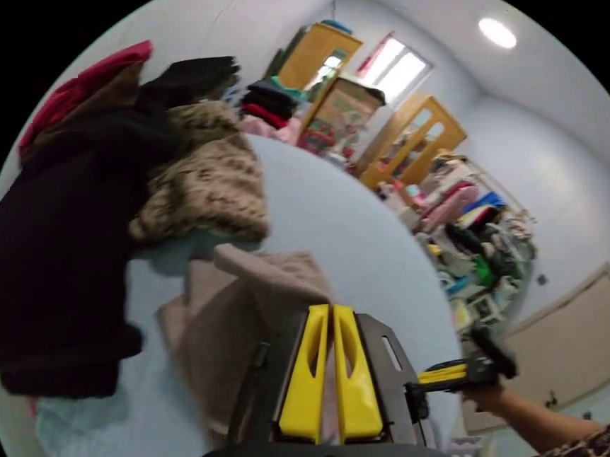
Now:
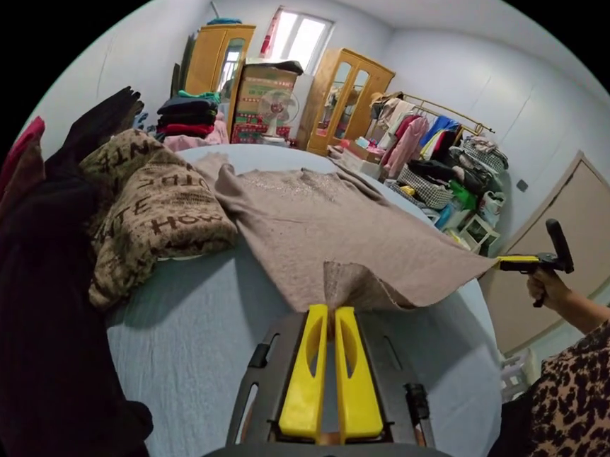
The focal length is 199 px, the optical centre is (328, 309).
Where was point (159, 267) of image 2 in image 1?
[196, 231]
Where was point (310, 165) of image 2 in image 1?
[355, 193]
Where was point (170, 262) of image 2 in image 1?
[206, 232]
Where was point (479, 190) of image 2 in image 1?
[499, 272]
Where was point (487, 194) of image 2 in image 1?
[506, 278]
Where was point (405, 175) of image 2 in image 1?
[439, 234]
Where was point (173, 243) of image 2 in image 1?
[217, 219]
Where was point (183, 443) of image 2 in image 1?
[156, 380]
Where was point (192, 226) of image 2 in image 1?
[238, 212]
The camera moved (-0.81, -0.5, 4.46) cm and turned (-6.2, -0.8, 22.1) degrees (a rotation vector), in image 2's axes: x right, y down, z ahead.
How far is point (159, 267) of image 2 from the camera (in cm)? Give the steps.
Same point in image 1: (196, 231)
Lens distortion: too large to triangulate
Depth ≈ 25.3 cm
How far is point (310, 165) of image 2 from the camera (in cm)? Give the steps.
Same point in image 1: (355, 193)
Lens distortion: too large to triangulate
Depth ≈ 65.1 cm
